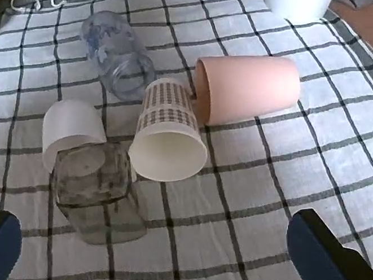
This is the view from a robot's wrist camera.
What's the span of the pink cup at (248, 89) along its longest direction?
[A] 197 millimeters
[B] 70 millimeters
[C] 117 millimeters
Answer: C
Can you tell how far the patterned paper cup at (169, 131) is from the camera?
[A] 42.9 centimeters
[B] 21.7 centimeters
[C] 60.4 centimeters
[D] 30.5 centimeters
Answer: D
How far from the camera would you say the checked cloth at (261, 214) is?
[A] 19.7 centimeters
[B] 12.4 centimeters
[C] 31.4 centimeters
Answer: C
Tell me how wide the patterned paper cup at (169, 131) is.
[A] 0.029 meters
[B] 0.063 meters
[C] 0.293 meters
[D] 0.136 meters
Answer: B
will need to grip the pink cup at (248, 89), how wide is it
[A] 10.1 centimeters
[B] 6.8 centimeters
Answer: B
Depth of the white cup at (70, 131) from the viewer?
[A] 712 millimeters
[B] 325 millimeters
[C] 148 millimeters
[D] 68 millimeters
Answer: B
